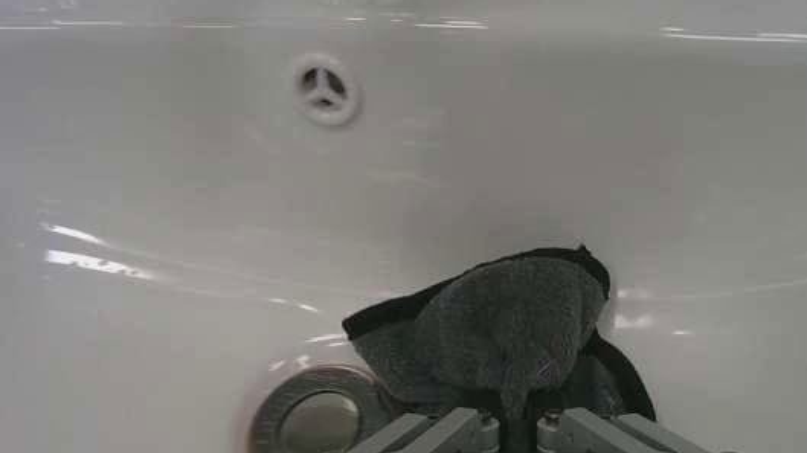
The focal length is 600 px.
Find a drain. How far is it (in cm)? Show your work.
Position in the image: (327, 92)
Opposite edges: (326, 55), (326, 124)
Apparent size = 124 - 55 = 69 px
Actual size ≈ 2.6 cm
Depth = focal length * actual size / apparent size = 600 * 2.6 / 69 = 22.6 cm
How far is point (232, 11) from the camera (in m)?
0.226
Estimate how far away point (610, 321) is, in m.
0.246
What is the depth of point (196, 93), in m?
0.238
